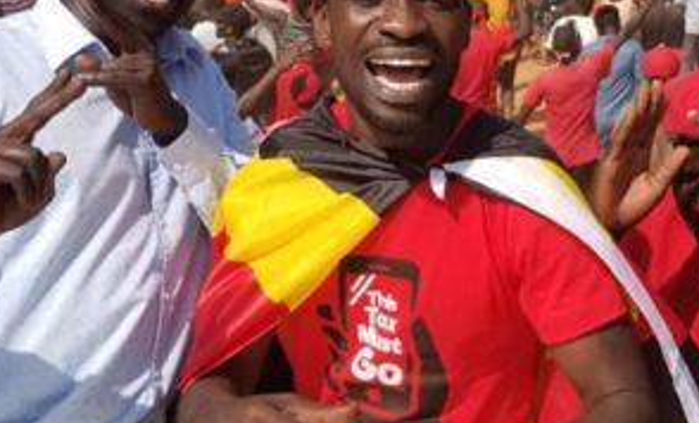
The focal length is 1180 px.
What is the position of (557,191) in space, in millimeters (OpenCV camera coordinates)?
(341, -33, 1917)

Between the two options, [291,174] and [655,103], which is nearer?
[291,174]

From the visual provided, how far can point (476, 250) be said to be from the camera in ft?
6.40

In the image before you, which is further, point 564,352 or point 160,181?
point 160,181

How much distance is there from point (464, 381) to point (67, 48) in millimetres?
980

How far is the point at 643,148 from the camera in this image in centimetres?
256

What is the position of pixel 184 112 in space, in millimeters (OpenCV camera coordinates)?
(-314, -189, 2245)

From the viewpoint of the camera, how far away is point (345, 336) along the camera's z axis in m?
2.04

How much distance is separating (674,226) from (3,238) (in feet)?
4.30

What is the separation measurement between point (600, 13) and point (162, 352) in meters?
6.85

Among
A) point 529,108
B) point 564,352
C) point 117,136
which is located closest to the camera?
point 564,352

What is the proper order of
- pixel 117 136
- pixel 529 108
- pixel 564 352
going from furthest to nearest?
pixel 529 108, pixel 117 136, pixel 564 352

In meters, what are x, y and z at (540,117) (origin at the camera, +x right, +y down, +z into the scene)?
(2.02, -0.99, 12.33)

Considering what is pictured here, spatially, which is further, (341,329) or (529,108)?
(529,108)

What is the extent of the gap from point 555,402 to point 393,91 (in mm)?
593

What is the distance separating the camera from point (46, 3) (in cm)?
233

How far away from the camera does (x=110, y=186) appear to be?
223 centimetres

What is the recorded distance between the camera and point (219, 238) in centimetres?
212

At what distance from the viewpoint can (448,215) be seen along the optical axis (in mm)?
1977

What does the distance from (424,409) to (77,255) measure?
0.71 metres

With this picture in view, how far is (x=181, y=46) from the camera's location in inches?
102

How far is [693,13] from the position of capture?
1130 centimetres

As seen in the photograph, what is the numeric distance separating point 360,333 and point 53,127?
70cm
